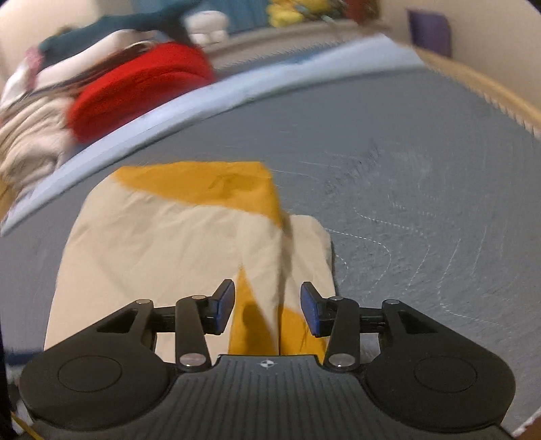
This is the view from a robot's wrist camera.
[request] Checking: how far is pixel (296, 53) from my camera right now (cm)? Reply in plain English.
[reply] The depth of pixel (296, 53) is 97 centimeters.
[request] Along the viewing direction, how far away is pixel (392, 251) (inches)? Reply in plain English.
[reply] The z-distance from the camera to pixel (392, 251) is 10 inches.
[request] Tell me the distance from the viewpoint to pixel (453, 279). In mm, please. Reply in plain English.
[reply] In this image, the depth of pixel (453, 279) is roughly 206 millimeters.
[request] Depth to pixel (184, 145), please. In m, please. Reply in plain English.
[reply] Looking through the camera, pixel (184, 145) is about 0.55 meters away.
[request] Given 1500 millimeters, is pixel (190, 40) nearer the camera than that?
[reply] yes
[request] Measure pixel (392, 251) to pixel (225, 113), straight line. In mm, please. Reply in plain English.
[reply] The distance from pixel (392, 251) to pixel (225, 113) is 566 millimeters.
